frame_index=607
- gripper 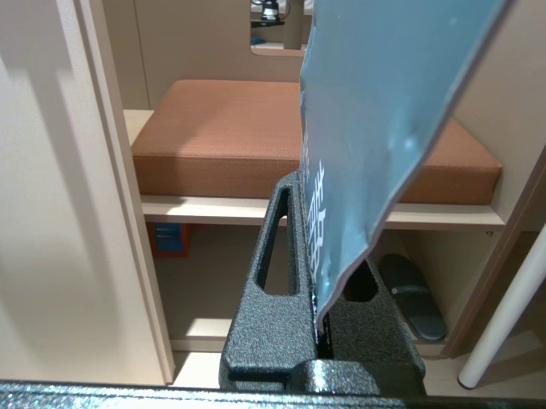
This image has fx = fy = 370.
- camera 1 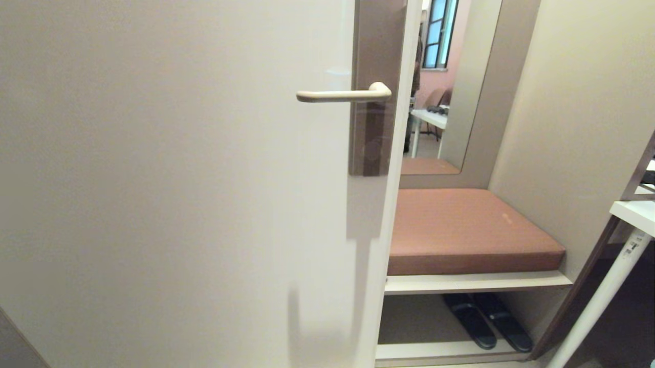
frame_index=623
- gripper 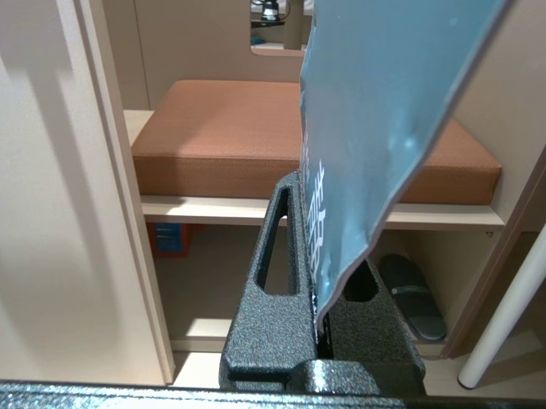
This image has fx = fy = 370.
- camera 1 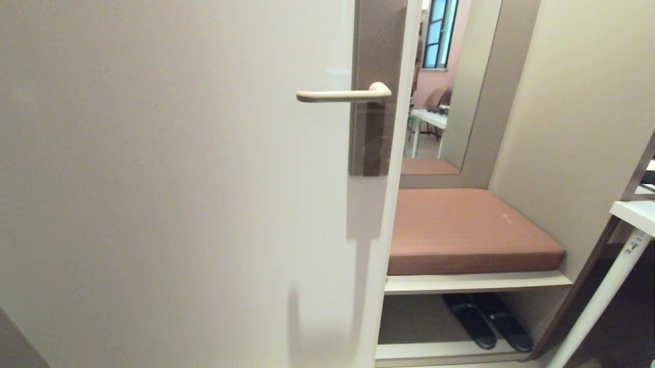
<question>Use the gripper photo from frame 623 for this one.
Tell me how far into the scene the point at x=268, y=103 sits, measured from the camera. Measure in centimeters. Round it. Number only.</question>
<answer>87</answer>
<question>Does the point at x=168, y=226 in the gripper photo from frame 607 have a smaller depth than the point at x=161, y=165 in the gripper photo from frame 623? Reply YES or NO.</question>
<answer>NO.</answer>
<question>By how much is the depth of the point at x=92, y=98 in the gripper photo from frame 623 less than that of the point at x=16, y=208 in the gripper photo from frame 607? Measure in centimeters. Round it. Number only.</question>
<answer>8</answer>
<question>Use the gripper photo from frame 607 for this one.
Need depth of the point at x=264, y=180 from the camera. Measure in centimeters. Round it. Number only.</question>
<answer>68</answer>
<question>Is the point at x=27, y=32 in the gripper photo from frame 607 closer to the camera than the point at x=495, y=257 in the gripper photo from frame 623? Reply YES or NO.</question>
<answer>YES.</answer>
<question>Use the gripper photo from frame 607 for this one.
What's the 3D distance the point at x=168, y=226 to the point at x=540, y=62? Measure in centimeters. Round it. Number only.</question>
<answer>88</answer>
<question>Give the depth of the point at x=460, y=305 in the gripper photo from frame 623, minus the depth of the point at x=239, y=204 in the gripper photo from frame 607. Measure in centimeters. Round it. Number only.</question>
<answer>13</answer>
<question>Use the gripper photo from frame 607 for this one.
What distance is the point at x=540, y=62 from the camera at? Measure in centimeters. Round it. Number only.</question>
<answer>59</answer>
